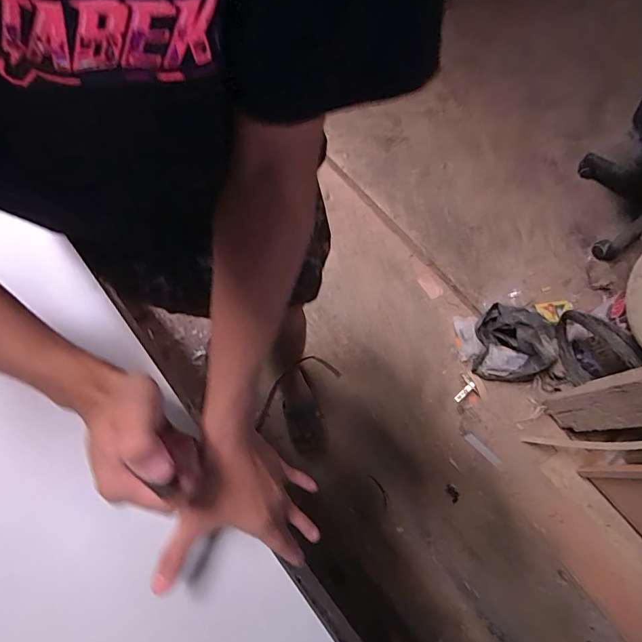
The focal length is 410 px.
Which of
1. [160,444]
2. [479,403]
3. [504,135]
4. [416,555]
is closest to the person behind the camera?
[160,444]

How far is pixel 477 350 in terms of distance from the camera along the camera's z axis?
50.34 inches

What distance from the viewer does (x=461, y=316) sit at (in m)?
1.322

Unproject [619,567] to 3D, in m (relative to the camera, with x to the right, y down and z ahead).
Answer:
(0.868, 0.716, 1.077)

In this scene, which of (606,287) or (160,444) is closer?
(160,444)

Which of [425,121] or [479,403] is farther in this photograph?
[425,121]

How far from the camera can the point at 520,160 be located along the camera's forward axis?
1550mm

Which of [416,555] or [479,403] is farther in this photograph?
[479,403]

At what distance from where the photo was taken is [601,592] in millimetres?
1061

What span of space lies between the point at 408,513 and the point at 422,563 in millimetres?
137

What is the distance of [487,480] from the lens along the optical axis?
1176mm

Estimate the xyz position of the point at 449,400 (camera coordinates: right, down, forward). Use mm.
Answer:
(418, 261, 1271)

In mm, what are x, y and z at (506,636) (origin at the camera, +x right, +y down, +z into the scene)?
(514, 872, 1040)

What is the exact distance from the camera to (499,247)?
139.6cm

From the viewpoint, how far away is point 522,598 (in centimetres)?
107.2

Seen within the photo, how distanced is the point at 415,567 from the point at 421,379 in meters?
0.552

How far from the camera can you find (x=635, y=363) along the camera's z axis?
92.1 centimetres

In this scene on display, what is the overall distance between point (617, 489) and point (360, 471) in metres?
0.715

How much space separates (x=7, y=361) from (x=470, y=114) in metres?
1.809

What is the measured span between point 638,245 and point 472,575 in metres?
1.215

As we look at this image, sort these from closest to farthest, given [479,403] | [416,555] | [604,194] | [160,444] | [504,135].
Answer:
[160,444] < [416,555] < [479,403] < [604,194] < [504,135]

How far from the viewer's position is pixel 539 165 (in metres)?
1.511

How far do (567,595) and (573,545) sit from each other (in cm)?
13.6
